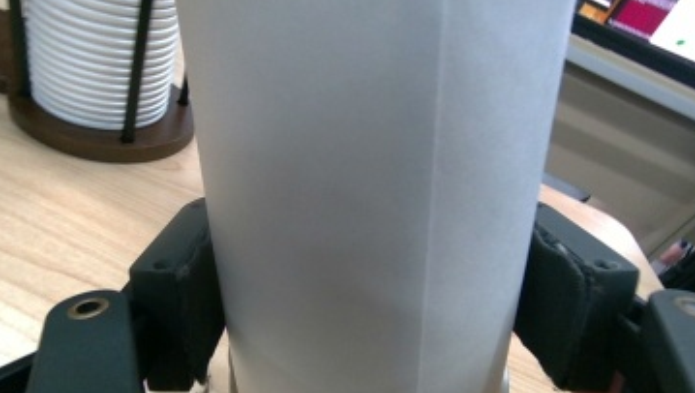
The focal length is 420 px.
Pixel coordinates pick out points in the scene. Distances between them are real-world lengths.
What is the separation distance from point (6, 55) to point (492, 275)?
1.053 feet

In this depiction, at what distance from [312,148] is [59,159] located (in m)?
0.227

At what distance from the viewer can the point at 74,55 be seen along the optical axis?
20.7 centimetres

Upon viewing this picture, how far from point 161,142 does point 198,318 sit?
0.202 m

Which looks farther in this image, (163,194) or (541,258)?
(163,194)

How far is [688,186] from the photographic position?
59.69 inches

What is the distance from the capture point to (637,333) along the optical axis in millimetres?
66

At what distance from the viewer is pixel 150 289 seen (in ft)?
0.216

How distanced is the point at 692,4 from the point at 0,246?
6.534ft

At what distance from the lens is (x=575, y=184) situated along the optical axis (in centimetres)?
158.3

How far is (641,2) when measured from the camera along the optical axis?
1.532 m

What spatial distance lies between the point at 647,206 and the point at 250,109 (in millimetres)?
1885

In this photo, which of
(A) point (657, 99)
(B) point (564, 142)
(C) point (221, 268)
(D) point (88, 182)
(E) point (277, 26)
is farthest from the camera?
(B) point (564, 142)

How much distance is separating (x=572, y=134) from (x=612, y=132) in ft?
0.411

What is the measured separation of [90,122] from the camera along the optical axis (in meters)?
0.229

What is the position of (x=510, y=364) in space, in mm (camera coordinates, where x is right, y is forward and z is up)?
(88, 230, -91)

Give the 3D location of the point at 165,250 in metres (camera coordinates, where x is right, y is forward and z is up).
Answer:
(-0.032, 0.072, -0.009)

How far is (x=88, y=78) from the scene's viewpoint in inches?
8.43

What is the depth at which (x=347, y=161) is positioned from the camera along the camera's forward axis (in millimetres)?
51

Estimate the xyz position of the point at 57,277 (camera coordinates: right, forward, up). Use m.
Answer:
(-0.120, 0.167, -0.034)

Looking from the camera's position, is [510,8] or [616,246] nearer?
[510,8]

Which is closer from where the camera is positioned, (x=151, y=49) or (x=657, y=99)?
(x=151, y=49)

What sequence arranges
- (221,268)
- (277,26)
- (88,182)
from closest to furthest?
(277,26) < (221,268) < (88,182)
